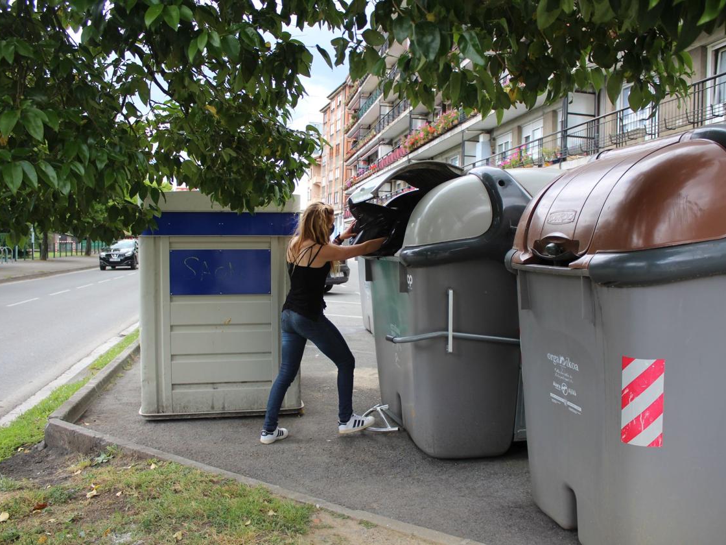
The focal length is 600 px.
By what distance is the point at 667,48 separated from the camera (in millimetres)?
2868

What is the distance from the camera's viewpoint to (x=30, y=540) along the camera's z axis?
2.84m

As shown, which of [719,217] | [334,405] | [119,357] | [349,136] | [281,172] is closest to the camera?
[719,217]

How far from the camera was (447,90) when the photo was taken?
2.50m

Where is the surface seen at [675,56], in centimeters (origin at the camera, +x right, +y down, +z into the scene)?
(144, -100, 277)

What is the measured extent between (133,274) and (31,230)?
26692mm

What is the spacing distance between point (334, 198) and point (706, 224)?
251 feet

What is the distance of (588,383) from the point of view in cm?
270

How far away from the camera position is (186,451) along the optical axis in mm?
4328

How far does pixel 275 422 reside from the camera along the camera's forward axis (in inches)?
176

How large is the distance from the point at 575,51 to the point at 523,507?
8.04 feet

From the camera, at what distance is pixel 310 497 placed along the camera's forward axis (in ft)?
10.9

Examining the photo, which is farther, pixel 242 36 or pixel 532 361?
pixel 532 361

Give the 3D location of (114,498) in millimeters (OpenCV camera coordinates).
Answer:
(-1378, 1252, 3314)

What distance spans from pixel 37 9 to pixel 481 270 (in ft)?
9.23

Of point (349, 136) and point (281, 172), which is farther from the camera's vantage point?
point (349, 136)

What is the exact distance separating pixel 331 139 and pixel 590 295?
79.4 m

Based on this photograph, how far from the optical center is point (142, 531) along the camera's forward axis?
115 inches

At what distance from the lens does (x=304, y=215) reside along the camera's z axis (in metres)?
4.37

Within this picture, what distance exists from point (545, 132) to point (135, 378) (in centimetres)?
1807

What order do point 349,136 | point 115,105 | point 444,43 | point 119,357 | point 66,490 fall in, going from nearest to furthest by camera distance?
point 444,43
point 115,105
point 66,490
point 119,357
point 349,136

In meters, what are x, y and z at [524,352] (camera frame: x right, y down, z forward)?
(0.89, 0.44, 3.32)
